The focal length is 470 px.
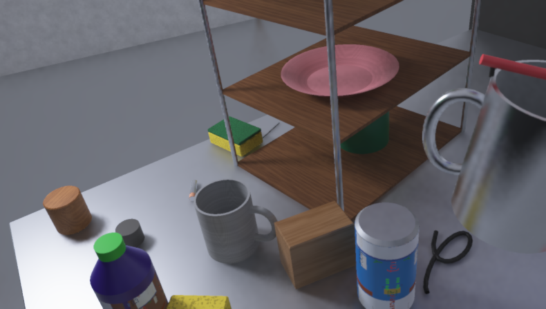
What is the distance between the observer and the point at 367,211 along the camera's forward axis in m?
0.507

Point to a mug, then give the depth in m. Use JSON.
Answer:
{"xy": [500, 161], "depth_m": 0.319}

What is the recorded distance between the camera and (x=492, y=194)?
33.6cm

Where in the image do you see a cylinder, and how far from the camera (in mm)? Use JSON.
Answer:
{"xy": [67, 210], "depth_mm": 701}

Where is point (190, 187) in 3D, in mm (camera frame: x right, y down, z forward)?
(-135, 53, 771)

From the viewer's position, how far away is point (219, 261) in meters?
0.638

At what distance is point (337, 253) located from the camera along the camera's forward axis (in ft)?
1.897

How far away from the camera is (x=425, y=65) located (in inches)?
28.25

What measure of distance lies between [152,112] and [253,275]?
2153mm

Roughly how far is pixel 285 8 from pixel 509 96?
0.307 meters

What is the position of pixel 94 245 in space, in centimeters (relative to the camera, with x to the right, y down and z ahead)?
(-18.7, 9.5, 49.0)

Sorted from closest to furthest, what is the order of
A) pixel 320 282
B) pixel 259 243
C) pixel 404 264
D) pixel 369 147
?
pixel 404 264 → pixel 320 282 → pixel 259 243 → pixel 369 147

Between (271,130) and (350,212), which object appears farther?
(271,130)

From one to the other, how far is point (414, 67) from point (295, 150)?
0.796 feet

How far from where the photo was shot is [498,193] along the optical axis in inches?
13.03

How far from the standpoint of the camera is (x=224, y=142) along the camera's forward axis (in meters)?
0.853

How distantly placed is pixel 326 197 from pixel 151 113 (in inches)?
81.71

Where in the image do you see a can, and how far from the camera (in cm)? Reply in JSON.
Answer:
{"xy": [386, 256], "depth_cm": 47.7}

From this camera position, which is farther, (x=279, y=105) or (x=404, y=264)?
(x=279, y=105)

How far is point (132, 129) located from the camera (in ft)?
8.219
